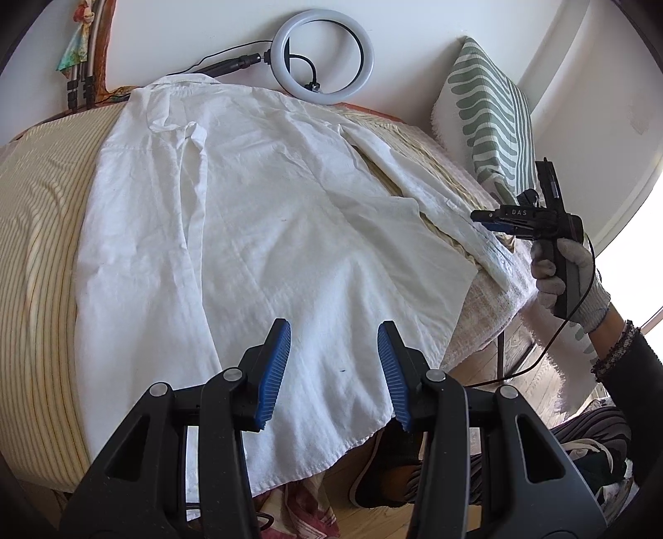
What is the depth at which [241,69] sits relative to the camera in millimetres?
416

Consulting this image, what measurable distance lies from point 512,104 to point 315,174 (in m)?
0.95

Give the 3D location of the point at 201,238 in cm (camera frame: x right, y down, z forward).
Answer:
(-10.0, -1.8, 17.5)

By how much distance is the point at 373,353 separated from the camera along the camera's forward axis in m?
0.16

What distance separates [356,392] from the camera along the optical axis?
0.14 meters

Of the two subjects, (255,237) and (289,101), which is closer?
(255,237)

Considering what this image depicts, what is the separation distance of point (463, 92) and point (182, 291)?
0.85 metres

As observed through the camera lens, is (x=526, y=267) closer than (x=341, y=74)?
Yes

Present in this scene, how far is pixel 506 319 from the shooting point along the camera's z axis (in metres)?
0.27

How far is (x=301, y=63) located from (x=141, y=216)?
517mm

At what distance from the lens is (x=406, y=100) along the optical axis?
0.68 metres

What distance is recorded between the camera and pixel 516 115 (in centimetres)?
67.2

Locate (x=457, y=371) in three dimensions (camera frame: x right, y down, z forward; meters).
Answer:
(0.376, 0.333, 0.654)

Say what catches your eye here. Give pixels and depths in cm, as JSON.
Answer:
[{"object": "white cotton button shirt", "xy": [265, 231], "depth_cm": 20.1}]

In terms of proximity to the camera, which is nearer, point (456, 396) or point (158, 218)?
point (456, 396)

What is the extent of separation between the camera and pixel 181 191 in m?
0.20

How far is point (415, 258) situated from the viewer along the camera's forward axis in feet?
0.79

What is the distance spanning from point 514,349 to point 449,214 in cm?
85.4
